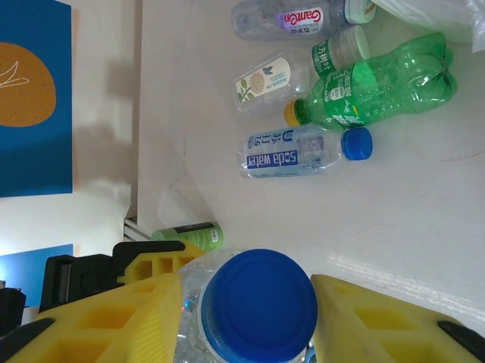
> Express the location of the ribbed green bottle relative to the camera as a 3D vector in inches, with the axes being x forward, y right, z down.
(9.8, 4.6, -3.3)
